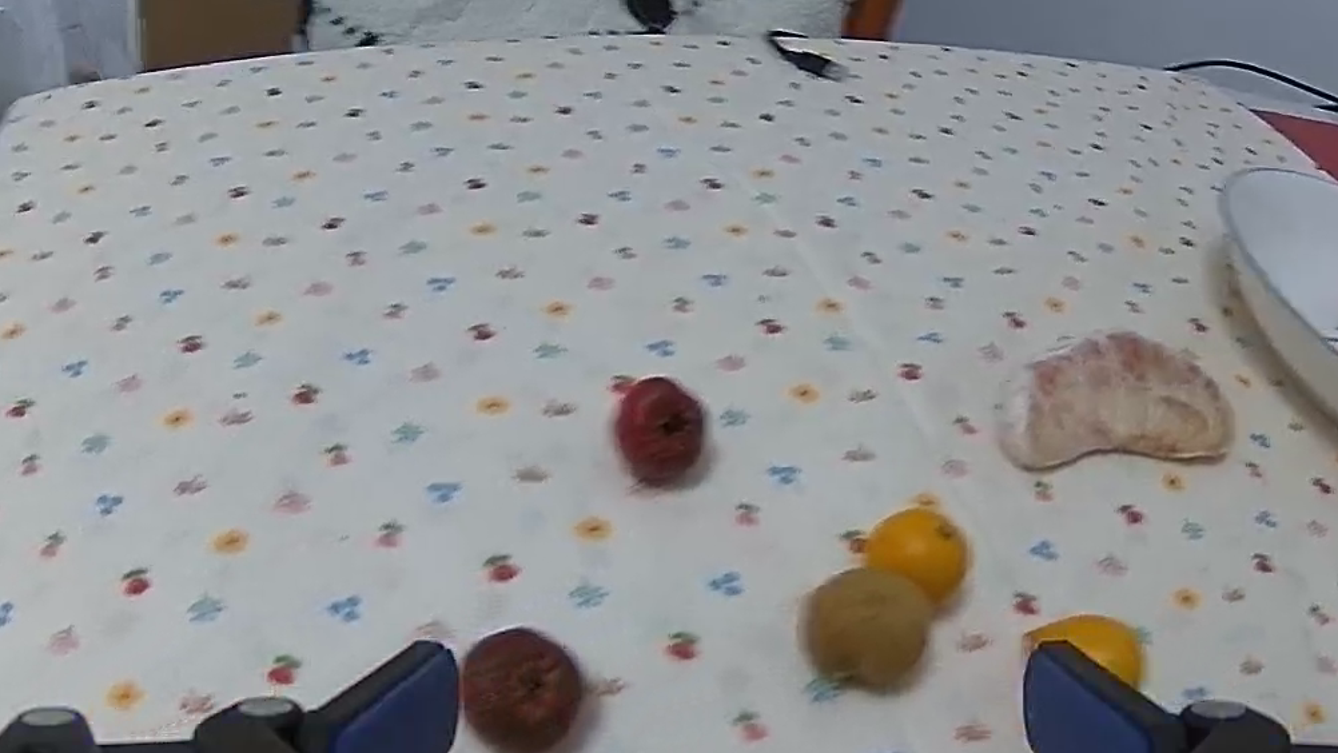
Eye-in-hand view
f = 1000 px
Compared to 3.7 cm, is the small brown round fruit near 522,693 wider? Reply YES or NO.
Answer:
NO
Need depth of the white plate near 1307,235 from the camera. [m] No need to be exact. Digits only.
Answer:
0.41
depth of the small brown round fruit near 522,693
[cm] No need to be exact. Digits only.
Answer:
18
